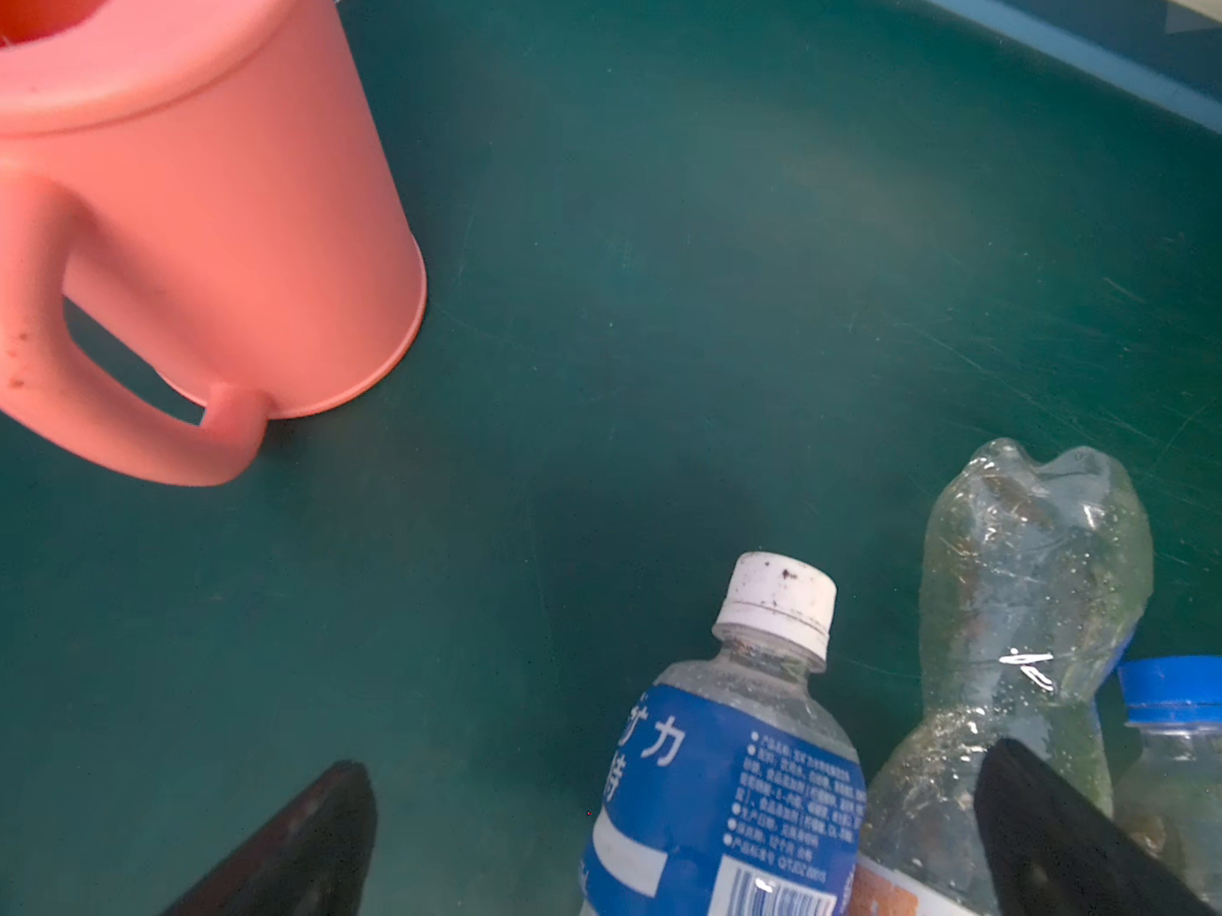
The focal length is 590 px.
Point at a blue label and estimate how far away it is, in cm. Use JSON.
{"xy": [732, 810], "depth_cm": 12.7}
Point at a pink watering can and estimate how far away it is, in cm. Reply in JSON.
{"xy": [88, 53], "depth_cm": 10.1}
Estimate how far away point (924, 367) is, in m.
0.242
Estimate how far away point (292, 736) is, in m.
0.169
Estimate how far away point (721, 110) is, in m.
0.275
